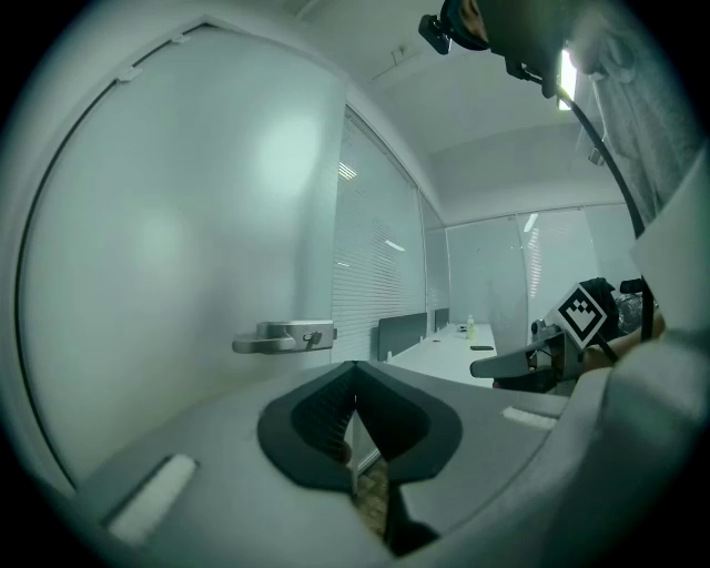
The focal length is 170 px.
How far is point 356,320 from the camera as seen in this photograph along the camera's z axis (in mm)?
748

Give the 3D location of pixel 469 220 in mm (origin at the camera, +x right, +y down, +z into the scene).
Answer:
(1694, -896, 2112)

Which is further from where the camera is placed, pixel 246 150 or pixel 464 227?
pixel 464 227

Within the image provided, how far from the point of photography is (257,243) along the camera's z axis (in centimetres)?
43.1

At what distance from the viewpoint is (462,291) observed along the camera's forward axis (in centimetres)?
219.1

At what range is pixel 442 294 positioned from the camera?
6.242ft

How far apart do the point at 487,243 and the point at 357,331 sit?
2.383m

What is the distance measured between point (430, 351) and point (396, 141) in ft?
5.903

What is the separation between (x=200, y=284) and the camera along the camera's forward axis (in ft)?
1.020

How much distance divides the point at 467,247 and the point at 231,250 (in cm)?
272.5

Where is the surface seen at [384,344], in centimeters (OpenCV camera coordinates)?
(15.1, 33.6, 83.3)

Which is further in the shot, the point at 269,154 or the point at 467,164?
the point at 467,164

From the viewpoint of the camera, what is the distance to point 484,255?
2020mm

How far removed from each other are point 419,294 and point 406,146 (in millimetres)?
1541

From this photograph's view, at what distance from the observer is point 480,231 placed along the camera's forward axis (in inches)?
81.46

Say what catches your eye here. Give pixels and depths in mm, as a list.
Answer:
- handle [282, 337]: 318 mm

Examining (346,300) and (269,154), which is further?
(346,300)

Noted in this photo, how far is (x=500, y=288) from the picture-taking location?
183.4cm
